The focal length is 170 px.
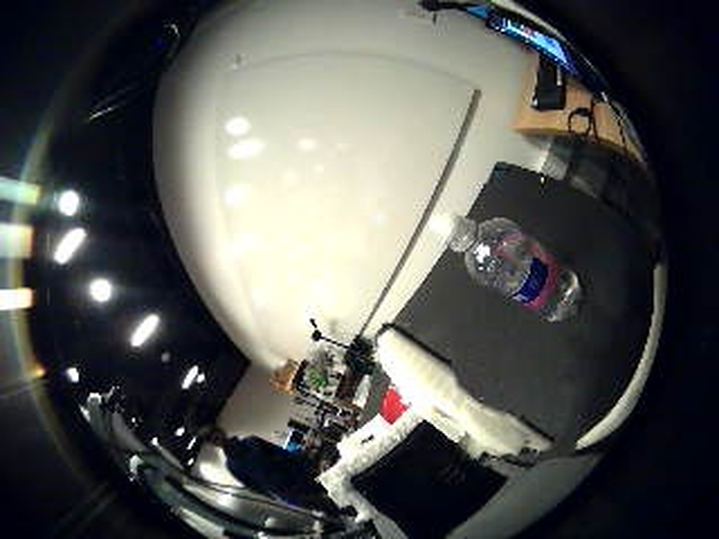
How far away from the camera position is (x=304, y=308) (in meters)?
1.374

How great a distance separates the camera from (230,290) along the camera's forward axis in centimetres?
184.7

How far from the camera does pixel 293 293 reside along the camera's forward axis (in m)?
1.294

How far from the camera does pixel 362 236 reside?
0.798 metres

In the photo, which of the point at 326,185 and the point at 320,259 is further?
the point at 320,259

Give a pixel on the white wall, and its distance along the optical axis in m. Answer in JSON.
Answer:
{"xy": [302, 212], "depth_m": 0.820}

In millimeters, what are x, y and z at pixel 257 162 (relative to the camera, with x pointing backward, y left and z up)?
(-718, 507, 535)

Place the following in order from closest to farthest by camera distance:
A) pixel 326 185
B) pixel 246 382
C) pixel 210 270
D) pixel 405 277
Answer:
1. pixel 326 185
2. pixel 405 277
3. pixel 210 270
4. pixel 246 382

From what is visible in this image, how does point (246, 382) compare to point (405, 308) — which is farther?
point (246, 382)

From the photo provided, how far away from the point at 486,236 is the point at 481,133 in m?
0.594

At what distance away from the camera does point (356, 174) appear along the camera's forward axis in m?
0.630

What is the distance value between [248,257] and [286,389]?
209.4cm

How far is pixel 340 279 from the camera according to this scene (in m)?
1.022

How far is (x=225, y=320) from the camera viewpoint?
2.981 meters

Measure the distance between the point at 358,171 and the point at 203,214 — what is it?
149.0 cm

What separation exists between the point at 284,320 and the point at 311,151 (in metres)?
1.603

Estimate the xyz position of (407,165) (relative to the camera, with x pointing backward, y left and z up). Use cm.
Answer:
(-54.8, -19.2, 36.8)

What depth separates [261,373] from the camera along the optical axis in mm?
5182

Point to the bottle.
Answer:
[520,268]
